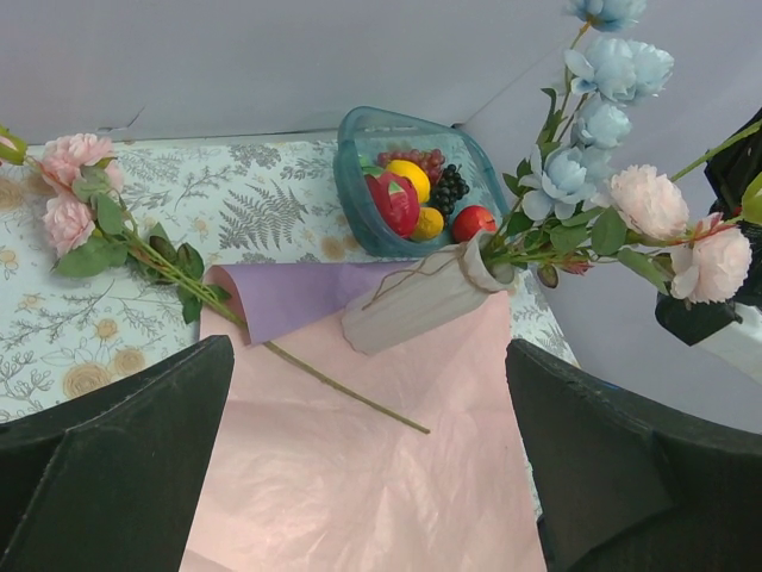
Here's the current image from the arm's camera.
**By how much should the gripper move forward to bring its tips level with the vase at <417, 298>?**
approx. 10.1 inches

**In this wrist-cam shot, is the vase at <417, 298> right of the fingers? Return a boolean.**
true

